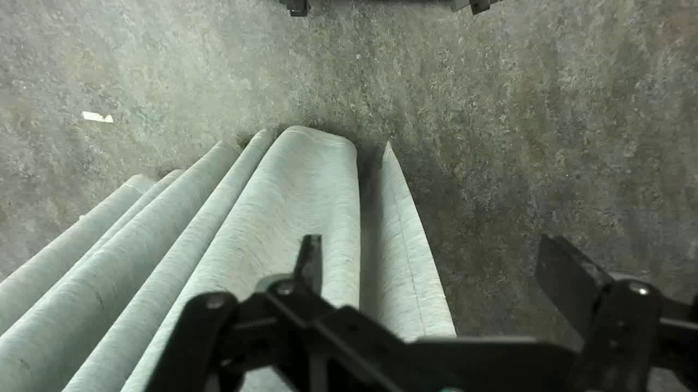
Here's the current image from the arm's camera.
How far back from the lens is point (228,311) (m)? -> 0.106 m
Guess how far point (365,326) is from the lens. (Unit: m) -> 0.092 m
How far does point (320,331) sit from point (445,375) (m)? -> 0.029 m
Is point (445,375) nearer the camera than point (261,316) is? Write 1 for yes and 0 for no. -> 1
